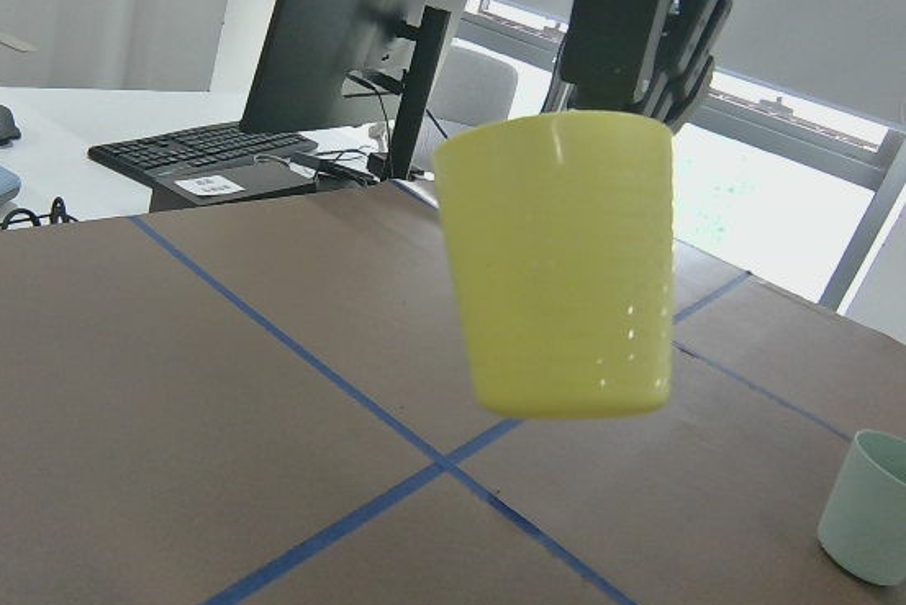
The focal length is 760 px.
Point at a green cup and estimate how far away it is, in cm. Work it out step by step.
Location: (864, 517)
Endpoints: (861, 432), (861, 577)
Apparent size = 577 - 432 = 145 px
Actual size ≈ 9.8 cm
Distance = focal length * actual size / apparent size = 760 * 9.8 / 145 = 51.4 cm
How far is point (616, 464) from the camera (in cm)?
57.3
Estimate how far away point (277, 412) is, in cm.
51.9
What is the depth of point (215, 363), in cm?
55.4
